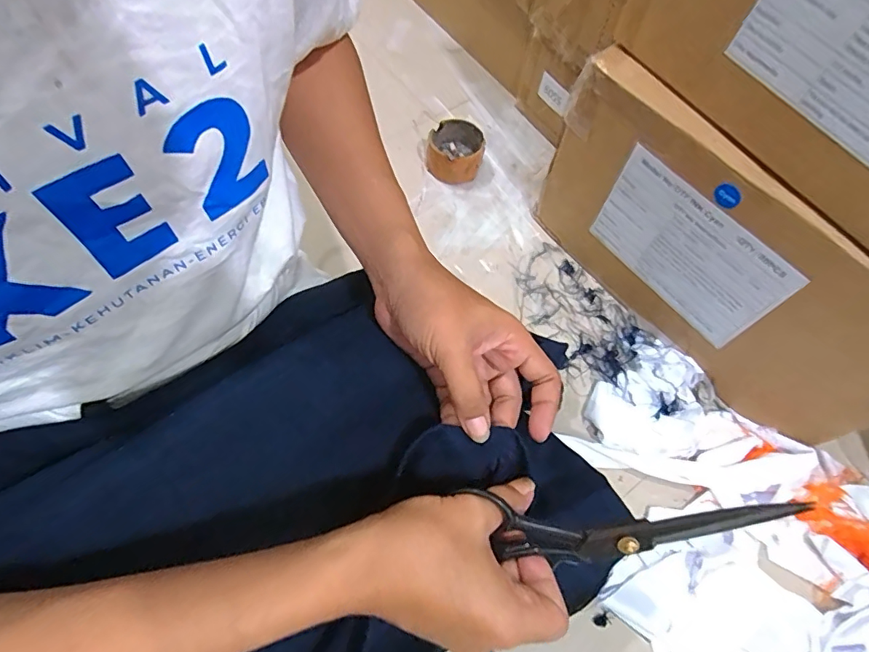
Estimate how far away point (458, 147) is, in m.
0.713
